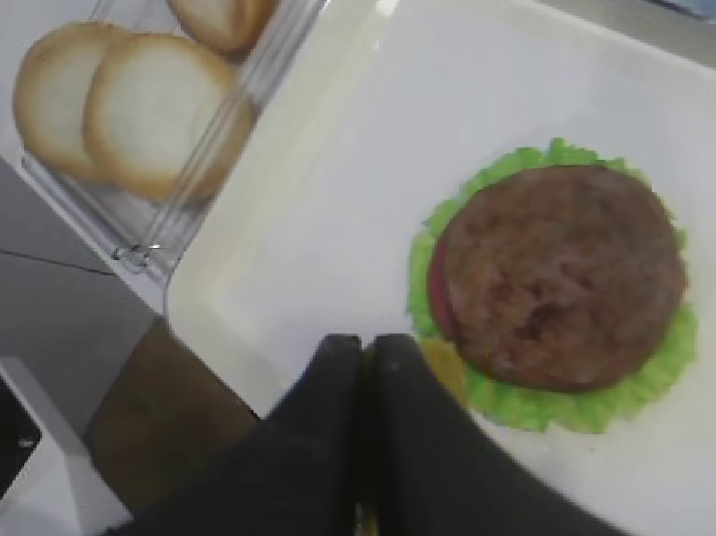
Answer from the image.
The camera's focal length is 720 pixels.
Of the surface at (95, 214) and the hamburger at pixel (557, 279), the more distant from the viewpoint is the surface at (95, 214).
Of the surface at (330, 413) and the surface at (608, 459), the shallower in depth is the surface at (330, 413).
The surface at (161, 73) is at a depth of 394 mm.
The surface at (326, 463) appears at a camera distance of 78 mm.
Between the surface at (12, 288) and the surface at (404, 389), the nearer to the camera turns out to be the surface at (404, 389).
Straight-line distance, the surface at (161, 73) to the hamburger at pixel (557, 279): 245 mm.
